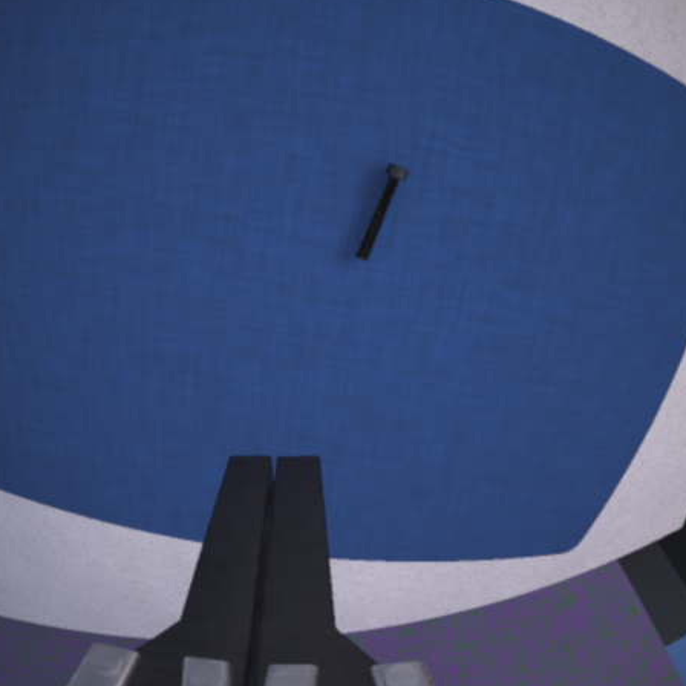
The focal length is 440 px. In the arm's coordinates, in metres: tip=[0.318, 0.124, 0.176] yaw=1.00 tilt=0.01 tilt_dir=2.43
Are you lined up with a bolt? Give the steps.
Bolt: pixel (382, 210)
Spot straight below the gripper: (294, 306)
Gap right in the picture ~ 0.038 m
Gap up in the picture ~ 0.045 m
Picture right, in the arm's axes = (cos(yaw), sin(yaw)) = (cos(1.00), sin(1.00)) = (0.540, 0.841)
Picture up, in the arm's axes = (-sin(yaw), cos(yaw)) = (-0.841, 0.540)
Move = gap right * picture right + gap up * picture up = 0.038 * (0.540, 0.841) + 0.045 * (-0.841, 0.540) = (-0.017, 0.056) m
New position = tip + move = (0.318, 0.124) + (-0.017, 0.056) = (0.301, 0.180) m
Distance to move = sqrt((-0.017)**2 + 0.056**2) = 0.059 m
Lined up (within 0.02 m)? 0.059 >= 0.02, so no
